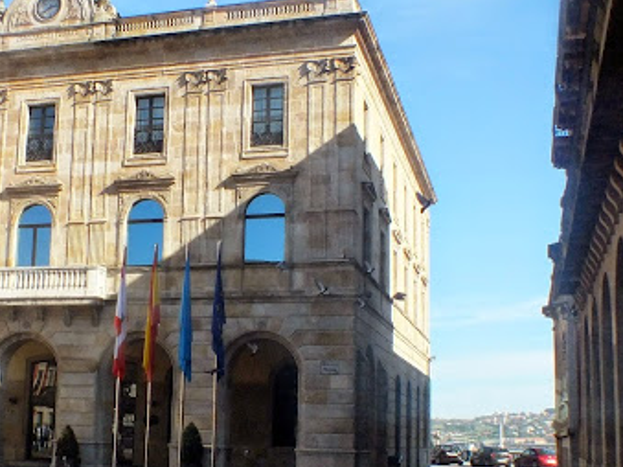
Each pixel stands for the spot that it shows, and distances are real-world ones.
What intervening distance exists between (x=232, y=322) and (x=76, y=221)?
6.77m

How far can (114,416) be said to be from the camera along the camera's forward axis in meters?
28.8

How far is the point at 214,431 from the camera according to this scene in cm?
2781

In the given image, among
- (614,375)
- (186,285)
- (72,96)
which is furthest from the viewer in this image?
(72,96)

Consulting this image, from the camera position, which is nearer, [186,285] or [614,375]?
[614,375]

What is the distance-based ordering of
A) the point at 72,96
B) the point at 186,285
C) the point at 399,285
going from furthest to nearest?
the point at 399,285, the point at 72,96, the point at 186,285

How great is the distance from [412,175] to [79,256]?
69.2 ft

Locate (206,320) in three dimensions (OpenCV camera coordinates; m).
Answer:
(-3.43, 2.86, 29.60)

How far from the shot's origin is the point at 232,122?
3105 centimetres

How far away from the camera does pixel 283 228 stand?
29.7 m

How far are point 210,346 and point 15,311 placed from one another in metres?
7.20

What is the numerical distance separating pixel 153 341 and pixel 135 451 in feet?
26.5

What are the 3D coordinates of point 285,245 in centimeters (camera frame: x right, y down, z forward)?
(-85, 39, 2956)

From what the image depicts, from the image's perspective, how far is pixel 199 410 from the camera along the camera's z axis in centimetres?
2885

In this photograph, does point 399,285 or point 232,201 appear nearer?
point 232,201

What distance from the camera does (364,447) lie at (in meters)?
29.7

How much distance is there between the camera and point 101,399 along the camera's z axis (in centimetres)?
3013

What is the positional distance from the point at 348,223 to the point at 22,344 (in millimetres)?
13903

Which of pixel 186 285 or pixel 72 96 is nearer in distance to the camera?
pixel 186 285

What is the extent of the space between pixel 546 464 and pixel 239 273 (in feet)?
122

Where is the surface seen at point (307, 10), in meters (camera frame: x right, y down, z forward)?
(-0.17, -7.44, 31.10)

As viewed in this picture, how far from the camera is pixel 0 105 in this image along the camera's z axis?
33.0m

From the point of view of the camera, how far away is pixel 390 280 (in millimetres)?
37551
